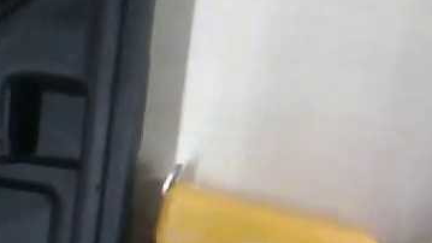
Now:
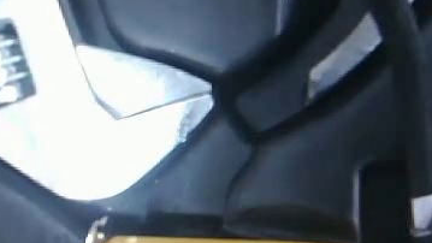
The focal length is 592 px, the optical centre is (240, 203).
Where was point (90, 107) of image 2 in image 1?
out of view
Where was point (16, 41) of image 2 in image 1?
out of view
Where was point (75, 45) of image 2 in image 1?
out of view
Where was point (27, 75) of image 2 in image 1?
out of view
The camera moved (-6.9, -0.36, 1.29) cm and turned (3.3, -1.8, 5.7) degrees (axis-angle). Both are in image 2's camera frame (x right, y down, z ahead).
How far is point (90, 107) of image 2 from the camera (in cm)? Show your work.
Same point in image 1: out of view, so can't triangulate
Estimated depth: about 11.4 cm
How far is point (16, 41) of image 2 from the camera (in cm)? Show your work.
Same point in image 1: out of view, so can't triangulate
Estimated depth: about 11.4 cm
